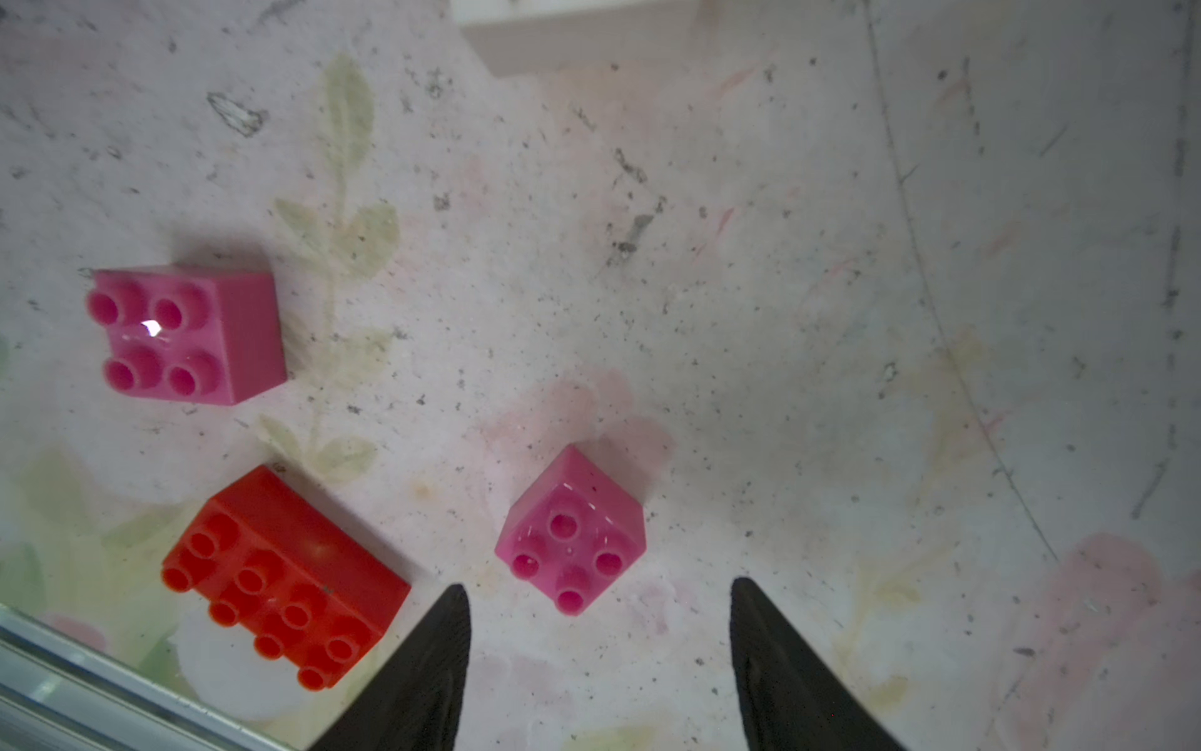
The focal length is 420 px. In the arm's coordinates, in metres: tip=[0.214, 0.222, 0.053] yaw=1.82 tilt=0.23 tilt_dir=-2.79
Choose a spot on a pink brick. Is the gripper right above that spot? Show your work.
Pink brick: at (570, 527)
Spot straight below the gripper: (599, 550)
Offset right in the image ≈ -0.008 m
Offset up in the image ≈ 0.005 m
Image right, in the arm's axes = (cos(yaw), sin(yaw)) = (cos(1.82), sin(1.82)) = (-0.247, 0.969)
Image up, in the arm's axes = (-sin(yaw), cos(yaw)) = (-0.969, -0.247)
Move = offset right × image right + offset up × image up = -0.008 × (-0.247, 0.969) + 0.005 × (-0.969, -0.247) = (-0.003, -0.009) m
Target = tip + move = (0.214, 0.222) + (-0.003, -0.009) = (0.211, 0.213) m
Length of the move = √((-0.003)² + (-0.009)²) = 0.009 m
Lined up (within 0.02 m)? 0.009 < 0.02, so yes
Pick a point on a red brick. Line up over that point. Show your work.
Red brick: at (286, 580)
Spot straight below the gripper: (599, 550)
Offset right in the image ≈ -0.095 m
Offset up in the image ≈ -0.017 m
Image right, in the arm's axes = (cos(yaw), sin(yaw)) = (cos(1.82), sin(1.82)) = (-0.247, 0.969)
Image up, in the arm's axes = (-sin(yaw), cos(yaw)) = (-0.969, -0.247)
Move = offset right × image right + offset up × image up = -0.095 × (-0.247, 0.969) + (-0.017) × (-0.969, -0.247) = (0.040, -0.088) m
Target = tip + move = (0.214, 0.222) + (0.040, -0.088) = (0.254, 0.134) m
Length of the move = √(0.040² + (-0.088)²) = 0.097 m
Lined up before the move (within 0.02 m)? 0.097 ≥ 0.02, so no
